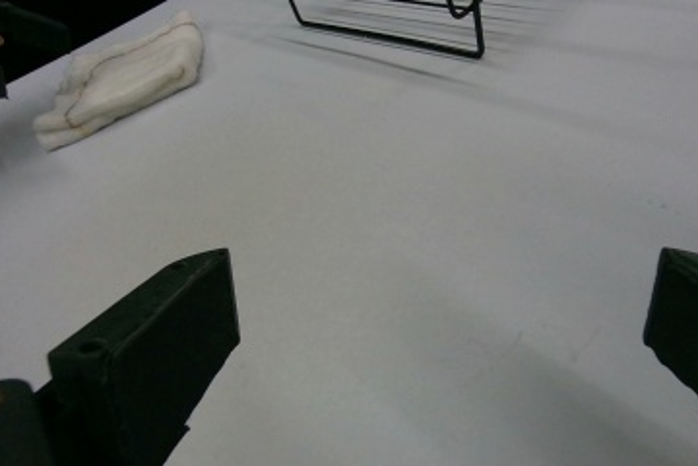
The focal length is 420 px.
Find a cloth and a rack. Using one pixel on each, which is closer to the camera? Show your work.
Cloth: at (121, 78), depth ≈ 36.7 cm
Rack: at (396, 24), depth ≈ 33.2 cm
Comparison: 33.2 < 36.7
Closer to the camera: rack
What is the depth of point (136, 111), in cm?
34.8
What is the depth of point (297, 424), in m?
0.146
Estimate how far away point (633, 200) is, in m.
0.171
